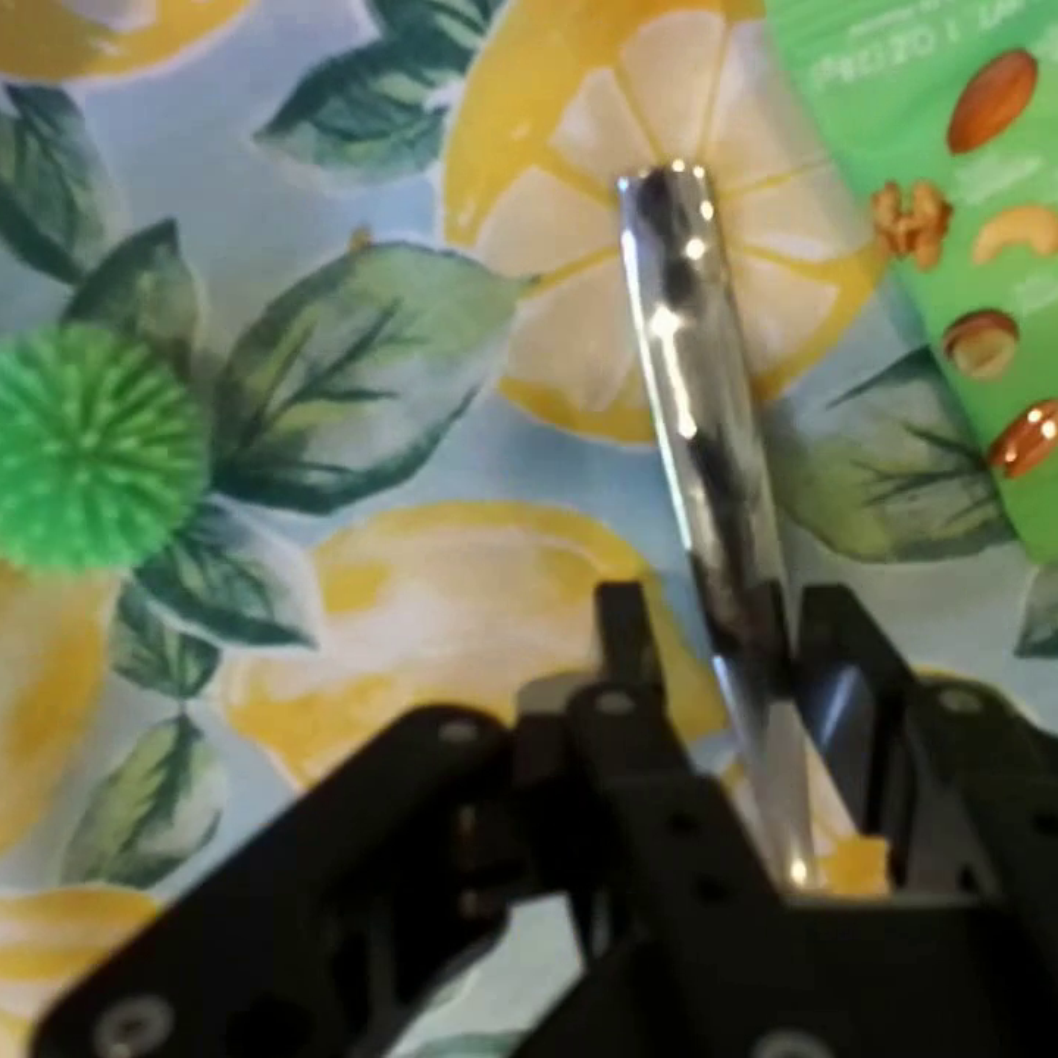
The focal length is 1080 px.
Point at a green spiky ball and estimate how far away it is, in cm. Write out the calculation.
Location: (65, 450)
Endpoints: (66, 326), (66, 572)
Apparent size = 572 - 326 = 246 px
Real size: about 3.9 cm
Distance = focal length * real size / apparent size = 1080 * 3.9 / 246 = 17.1 cm
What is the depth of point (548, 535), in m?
0.183
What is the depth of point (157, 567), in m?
0.187
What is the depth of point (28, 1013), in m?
0.189
